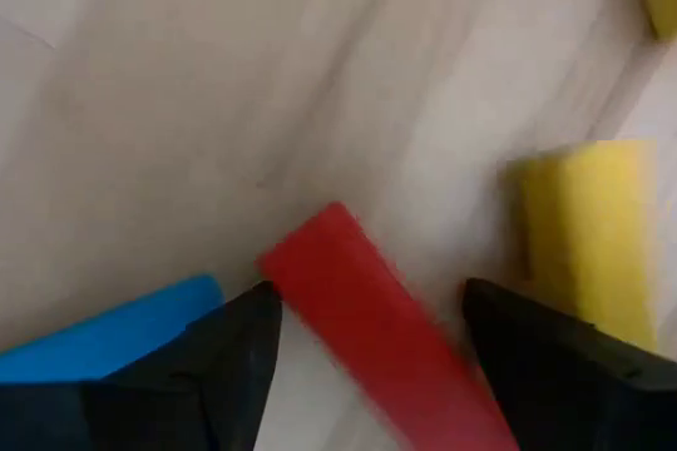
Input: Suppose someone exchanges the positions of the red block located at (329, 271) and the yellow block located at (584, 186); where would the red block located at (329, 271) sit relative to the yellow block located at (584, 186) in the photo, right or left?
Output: right
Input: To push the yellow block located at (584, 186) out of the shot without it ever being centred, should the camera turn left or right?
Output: left
